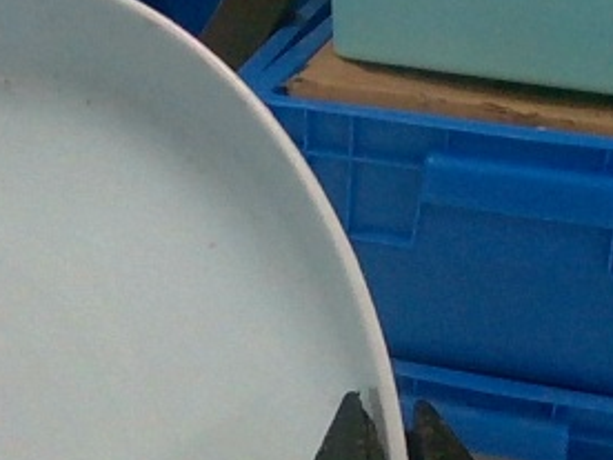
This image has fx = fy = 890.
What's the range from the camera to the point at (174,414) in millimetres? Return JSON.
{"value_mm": 117}
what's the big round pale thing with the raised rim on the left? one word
plate
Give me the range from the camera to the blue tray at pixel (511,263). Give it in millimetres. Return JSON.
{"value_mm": 505}
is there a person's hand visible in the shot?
no
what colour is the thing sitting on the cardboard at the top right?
pale green / mint
